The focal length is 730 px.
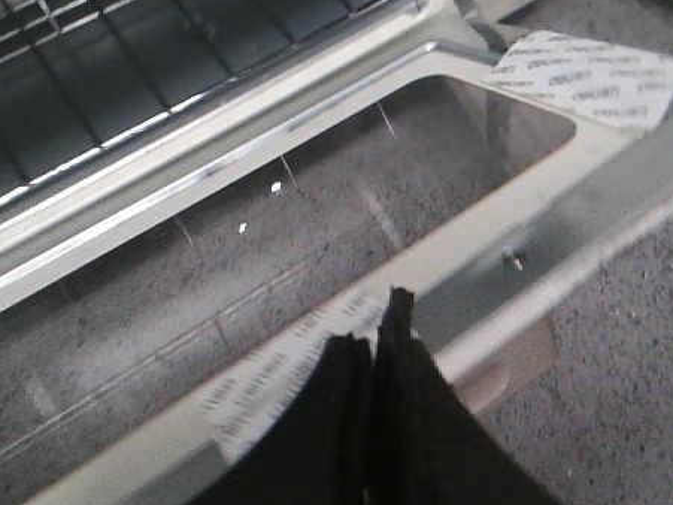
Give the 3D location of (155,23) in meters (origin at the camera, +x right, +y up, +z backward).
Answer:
(-0.077, 0.098, -0.316)

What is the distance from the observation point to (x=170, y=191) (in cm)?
27.5

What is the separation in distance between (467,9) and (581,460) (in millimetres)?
186

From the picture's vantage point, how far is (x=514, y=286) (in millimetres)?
155

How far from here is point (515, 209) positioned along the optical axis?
0.178m

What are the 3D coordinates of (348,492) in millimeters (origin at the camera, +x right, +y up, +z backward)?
(1, -26, -80)

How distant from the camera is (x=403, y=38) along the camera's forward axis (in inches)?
11.89

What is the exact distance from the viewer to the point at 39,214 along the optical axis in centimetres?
27.5

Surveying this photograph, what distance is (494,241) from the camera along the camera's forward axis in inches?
6.67

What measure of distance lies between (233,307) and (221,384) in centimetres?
15.6

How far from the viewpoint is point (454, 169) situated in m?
0.326

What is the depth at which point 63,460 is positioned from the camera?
28.6cm

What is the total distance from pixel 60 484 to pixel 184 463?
0.074 ft

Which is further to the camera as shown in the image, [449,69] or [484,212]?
[449,69]

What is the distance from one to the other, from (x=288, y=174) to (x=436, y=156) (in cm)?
6.7

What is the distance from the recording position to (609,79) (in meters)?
0.223

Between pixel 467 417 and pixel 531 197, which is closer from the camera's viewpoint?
pixel 467 417

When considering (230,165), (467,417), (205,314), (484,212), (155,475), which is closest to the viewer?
(467,417)

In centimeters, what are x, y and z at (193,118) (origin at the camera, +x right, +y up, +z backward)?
(-5.6, 5.2, -29.0)

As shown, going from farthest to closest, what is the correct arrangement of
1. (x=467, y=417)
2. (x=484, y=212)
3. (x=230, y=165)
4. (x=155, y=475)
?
1. (x=230, y=165)
2. (x=484, y=212)
3. (x=155, y=475)
4. (x=467, y=417)

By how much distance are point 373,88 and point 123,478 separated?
198 mm

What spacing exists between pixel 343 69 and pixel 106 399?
16.0 cm

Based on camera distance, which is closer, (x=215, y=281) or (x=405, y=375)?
(x=405, y=375)
